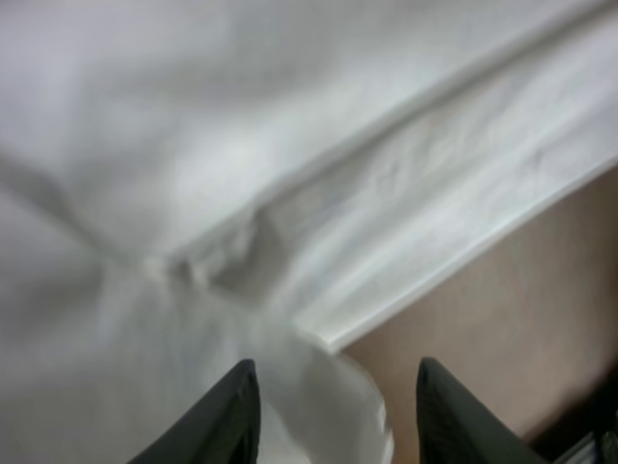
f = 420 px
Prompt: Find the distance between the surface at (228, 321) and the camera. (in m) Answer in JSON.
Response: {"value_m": 0.156}

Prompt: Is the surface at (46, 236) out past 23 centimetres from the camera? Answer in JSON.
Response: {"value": false}

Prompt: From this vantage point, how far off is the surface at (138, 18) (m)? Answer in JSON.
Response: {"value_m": 0.112}

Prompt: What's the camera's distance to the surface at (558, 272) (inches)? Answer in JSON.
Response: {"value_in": 8.5}

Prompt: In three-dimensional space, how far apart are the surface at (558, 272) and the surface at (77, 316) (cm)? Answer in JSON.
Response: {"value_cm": 22.2}

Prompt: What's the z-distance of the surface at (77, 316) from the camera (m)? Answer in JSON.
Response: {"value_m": 0.136}

